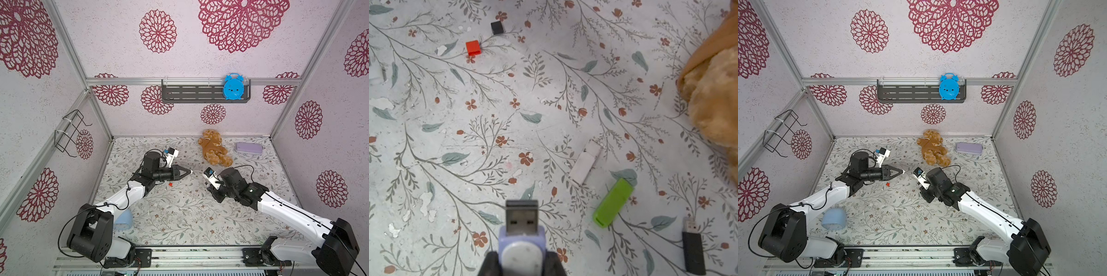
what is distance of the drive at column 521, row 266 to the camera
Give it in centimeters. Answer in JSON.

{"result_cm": 9}

